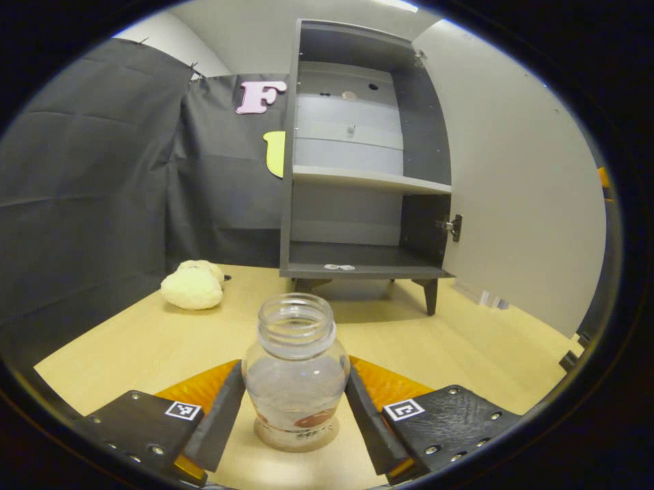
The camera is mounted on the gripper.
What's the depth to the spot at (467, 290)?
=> 7.3 inches.
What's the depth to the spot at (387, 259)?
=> 6.1 inches.
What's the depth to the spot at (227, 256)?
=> 10.3 inches.
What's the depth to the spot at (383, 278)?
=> 5.0 inches.
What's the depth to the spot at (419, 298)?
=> 7.1 inches.
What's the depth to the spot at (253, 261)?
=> 10.6 inches.
